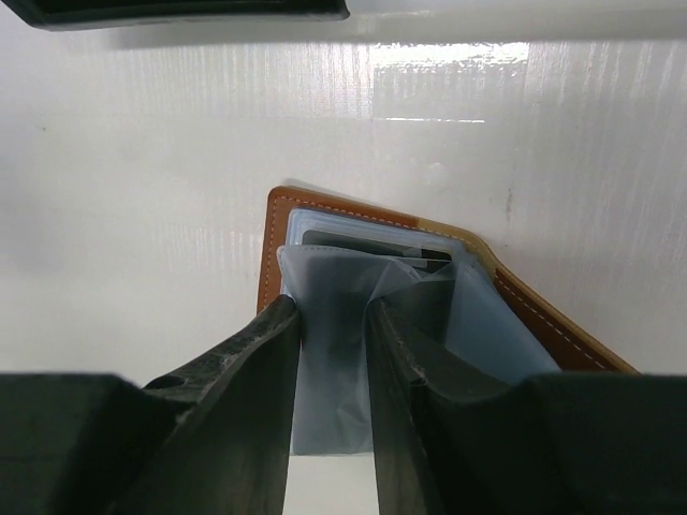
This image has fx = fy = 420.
With the surface at (449, 373) as zero, what's the depth of the surface at (202, 279)? Reply in plain English.
With the surface at (449, 373) set to zero depth, the surface at (202, 279) sits at 0.120 meters.
Work out which of the surface at (258, 83) and the surface at (589, 88) is closer to the camera. Reply in plain English.
The nearer to the camera, of the surface at (258, 83) and the surface at (589, 88), is the surface at (589, 88).
What depth would a depth sensor at the camera report for the surface at (332, 383)? Reply in plain English.
The surface at (332, 383) appears at a camera distance of 0.154 meters.
